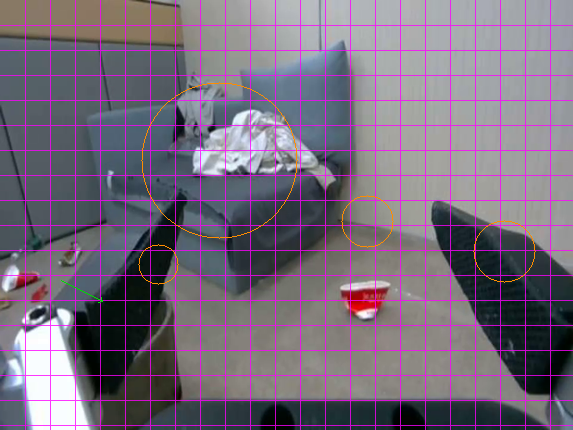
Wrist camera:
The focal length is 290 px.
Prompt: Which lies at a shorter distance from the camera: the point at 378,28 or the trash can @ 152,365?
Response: trash can @ 152,365

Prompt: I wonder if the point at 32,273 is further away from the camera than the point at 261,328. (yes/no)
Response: Yes.

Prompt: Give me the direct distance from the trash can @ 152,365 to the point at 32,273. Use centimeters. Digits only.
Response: 131

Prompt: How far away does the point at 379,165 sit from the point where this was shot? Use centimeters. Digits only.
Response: 141

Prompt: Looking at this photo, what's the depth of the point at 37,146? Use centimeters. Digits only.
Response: 168

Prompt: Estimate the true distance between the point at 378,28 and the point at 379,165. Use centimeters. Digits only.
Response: 46

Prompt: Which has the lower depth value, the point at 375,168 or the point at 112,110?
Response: point at 375,168

